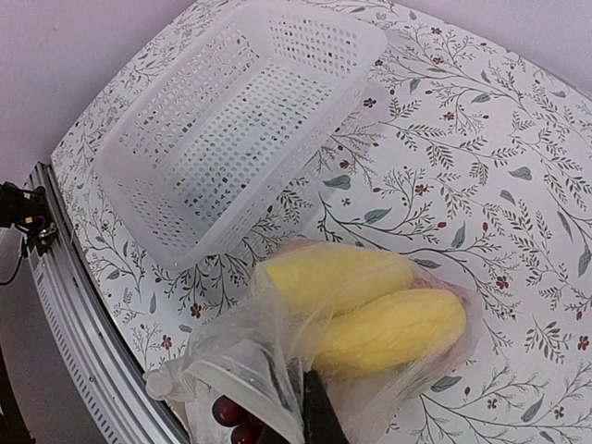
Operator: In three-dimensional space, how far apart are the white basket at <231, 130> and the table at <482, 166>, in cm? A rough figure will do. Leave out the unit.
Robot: 34
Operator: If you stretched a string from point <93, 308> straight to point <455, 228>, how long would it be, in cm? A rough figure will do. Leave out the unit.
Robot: 52
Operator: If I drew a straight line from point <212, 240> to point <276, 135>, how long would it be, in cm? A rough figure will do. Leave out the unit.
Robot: 20
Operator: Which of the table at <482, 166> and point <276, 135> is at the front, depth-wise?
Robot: table at <482, 166>
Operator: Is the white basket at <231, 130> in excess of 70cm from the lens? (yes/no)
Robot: No
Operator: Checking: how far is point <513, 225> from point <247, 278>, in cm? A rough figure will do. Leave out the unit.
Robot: 31
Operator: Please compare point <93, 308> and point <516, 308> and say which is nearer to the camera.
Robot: point <516, 308>
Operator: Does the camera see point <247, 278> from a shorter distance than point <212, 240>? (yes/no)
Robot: No
